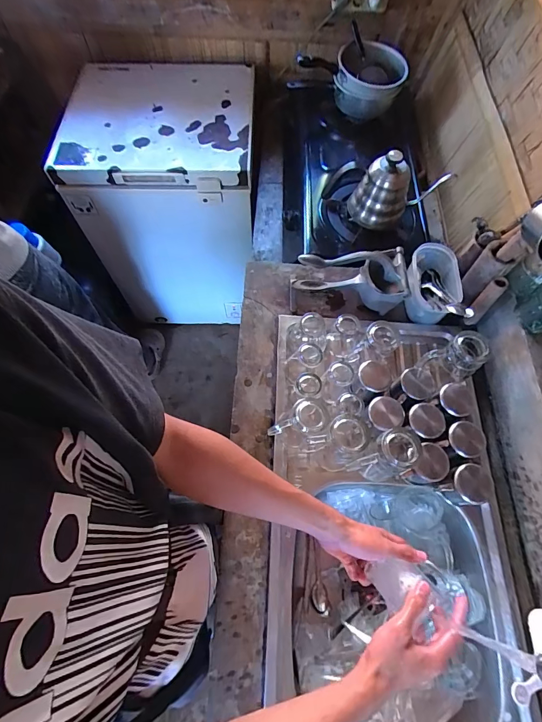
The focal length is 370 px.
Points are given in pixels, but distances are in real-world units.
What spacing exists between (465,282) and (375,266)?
7.27 inches

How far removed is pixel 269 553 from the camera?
61.7cm

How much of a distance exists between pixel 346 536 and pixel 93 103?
1548 mm

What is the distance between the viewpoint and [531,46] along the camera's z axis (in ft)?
2.73

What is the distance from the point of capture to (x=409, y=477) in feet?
2.16

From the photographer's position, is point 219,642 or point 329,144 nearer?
point 219,642

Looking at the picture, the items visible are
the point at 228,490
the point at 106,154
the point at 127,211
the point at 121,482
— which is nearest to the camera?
the point at 121,482

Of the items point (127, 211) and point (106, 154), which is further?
point (127, 211)

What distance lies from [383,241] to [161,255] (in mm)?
800

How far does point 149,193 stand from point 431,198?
0.82 m

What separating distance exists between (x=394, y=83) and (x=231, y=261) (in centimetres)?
73.7

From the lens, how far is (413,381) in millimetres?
702

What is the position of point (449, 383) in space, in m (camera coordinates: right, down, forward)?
(0.345, 0.043, 0.714)

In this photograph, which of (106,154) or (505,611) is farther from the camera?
(106,154)

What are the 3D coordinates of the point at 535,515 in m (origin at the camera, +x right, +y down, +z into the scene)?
(0.449, 0.262, 0.627)

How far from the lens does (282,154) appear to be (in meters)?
1.16

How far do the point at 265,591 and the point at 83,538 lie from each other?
17.09 inches

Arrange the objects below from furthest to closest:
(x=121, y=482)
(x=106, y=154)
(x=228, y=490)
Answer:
(x=106, y=154), (x=228, y=490), (x=121, y=482)

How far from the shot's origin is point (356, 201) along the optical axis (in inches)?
37.05

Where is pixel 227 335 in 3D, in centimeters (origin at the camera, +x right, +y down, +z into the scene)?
(-20.8, -12.0, 176.7)

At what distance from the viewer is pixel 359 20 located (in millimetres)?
1122

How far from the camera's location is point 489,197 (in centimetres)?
92.2

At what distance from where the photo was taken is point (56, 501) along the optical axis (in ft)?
0.79
